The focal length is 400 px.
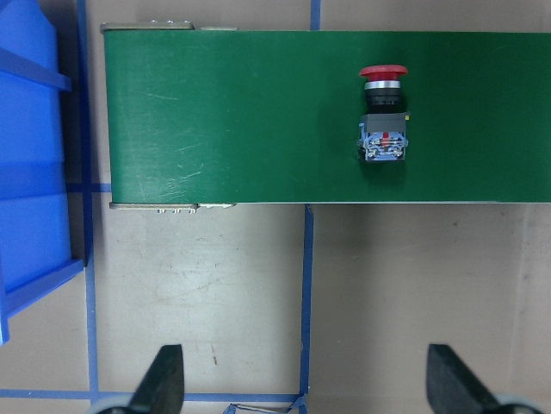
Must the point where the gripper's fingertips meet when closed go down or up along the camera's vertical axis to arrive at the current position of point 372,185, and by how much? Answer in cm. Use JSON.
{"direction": "up", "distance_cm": 7.8}

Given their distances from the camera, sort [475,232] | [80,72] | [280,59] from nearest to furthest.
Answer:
[280,59]
[80,72]
[475,232]

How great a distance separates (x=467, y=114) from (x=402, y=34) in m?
0.09

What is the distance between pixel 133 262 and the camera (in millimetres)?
438

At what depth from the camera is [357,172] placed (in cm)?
35.9

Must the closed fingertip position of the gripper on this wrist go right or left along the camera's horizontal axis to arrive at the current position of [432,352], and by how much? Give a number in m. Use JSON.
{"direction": "right", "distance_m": 0.042}

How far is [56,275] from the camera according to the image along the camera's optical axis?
38.2 centimetres

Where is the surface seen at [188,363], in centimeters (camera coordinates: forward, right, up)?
(45.3, -10.1, -17.6)

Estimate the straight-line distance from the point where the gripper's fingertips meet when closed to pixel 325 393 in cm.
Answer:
34.1

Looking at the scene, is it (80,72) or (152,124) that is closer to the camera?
(152,124)

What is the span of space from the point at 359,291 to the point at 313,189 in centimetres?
15.2

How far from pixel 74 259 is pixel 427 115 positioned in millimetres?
388

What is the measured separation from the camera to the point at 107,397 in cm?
45.6

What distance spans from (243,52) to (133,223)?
0.21 metres

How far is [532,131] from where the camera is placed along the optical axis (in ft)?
1.17

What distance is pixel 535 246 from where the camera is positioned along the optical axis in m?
0.44

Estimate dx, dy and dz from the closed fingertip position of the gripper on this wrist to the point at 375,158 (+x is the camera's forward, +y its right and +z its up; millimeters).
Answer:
(182, 71, 101)

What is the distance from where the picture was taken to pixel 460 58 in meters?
0.35

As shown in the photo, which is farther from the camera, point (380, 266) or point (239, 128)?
point (380, 266)

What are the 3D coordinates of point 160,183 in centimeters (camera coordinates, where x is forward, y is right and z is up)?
(35.7, -10.5, 2.3)

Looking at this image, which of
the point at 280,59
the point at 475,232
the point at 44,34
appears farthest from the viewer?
the point at 475,232

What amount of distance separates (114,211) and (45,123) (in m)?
0.11

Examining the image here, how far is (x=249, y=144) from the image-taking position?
0.35 metres

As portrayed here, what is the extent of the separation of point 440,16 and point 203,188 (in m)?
0.30

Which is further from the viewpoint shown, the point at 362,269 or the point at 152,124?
the point at 362,269

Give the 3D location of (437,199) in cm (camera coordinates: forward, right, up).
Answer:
(36.2, 14.5, 0.8)

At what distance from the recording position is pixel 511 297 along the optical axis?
1.479 feet
